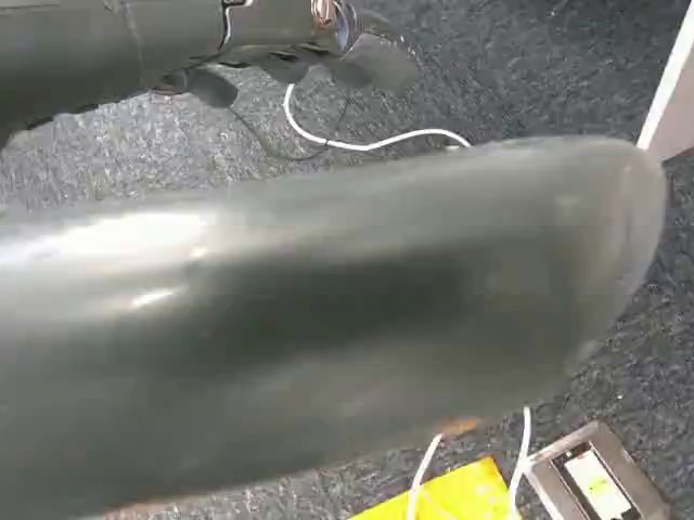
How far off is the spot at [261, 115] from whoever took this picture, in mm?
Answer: Around 866 millimeters.
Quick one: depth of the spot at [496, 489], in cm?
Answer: Around 57.4 centimeters.
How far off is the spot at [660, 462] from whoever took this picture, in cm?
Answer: Around 56.1 centimeters.
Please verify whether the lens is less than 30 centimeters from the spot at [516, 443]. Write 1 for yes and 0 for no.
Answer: 0
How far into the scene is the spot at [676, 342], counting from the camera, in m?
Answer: Around 0.601 meters.
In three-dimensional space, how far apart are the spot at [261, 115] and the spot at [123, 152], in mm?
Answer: Around 291 millimeters.
